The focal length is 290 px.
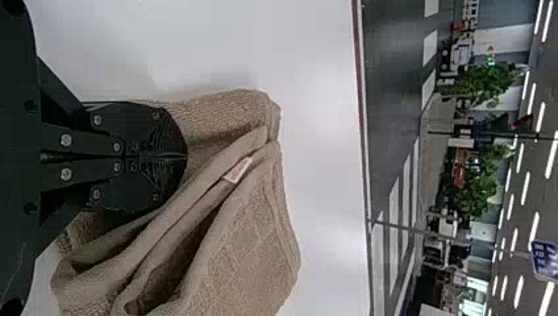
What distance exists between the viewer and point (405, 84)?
466.2cm

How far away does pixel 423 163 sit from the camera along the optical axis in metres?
6.859

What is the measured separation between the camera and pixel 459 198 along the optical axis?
9.415 metres

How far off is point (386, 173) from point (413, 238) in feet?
12.260

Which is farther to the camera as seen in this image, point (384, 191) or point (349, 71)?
point (384, 191)

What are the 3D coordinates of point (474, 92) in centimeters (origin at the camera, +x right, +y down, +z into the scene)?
(513.4, -168.3, 742.5)

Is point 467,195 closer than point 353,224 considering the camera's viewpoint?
No

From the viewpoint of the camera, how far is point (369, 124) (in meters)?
3.297

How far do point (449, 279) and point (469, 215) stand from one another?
6.883ft

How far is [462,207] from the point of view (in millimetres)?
9125

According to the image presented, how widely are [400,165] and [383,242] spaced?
4.469 ft

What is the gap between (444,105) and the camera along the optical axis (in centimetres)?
814.9

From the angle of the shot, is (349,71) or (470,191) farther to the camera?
(470,191)

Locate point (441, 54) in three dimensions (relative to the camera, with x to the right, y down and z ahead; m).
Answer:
(4.583, -2.885, 7.979)

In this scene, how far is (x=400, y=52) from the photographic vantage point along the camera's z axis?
4.185 metres

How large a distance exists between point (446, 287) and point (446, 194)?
9.839 ft

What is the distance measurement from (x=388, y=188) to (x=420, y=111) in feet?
8.475

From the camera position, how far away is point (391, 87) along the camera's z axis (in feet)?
13.013

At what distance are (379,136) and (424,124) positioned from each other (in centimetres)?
316.8

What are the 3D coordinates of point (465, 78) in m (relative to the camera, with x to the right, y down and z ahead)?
(5.095, -2.150, 7.735)

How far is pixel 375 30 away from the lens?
3.186 metres

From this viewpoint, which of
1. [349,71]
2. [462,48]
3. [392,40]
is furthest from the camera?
[462,48]

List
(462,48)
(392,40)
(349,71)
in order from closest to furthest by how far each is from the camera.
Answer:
(349,71) → (392,40) → (462,48)
